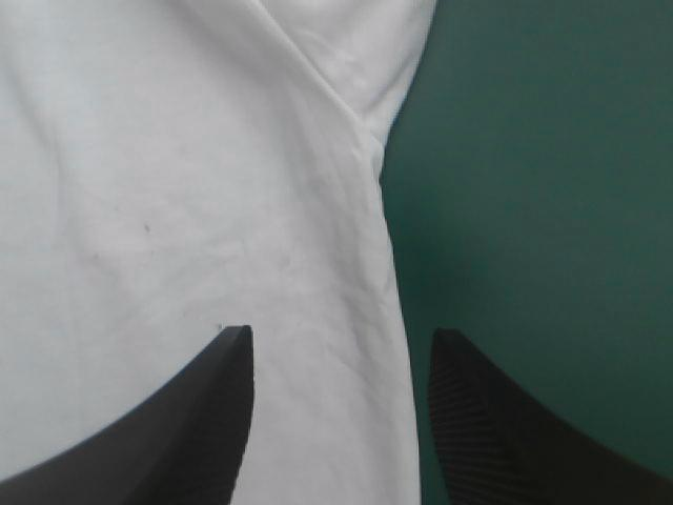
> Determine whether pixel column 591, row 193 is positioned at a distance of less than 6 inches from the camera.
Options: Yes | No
No
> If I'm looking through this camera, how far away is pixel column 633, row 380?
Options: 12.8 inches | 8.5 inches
8.5 inches
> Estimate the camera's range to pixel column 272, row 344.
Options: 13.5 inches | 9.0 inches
9.0 inches
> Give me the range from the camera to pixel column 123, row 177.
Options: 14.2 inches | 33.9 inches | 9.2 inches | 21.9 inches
9.2 inches
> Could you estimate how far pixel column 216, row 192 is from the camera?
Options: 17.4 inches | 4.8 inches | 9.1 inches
9.1 inches
